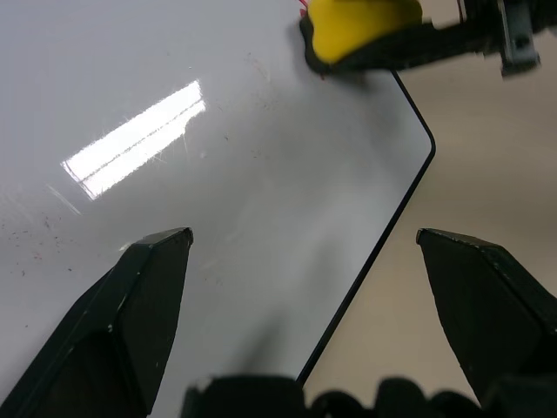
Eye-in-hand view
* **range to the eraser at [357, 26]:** 166 mm
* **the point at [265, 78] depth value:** 165 mm
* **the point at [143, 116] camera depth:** 127 mm
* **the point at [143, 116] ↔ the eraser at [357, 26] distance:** 112 mm
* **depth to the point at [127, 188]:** 120 mm
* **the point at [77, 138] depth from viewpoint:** 113 mm
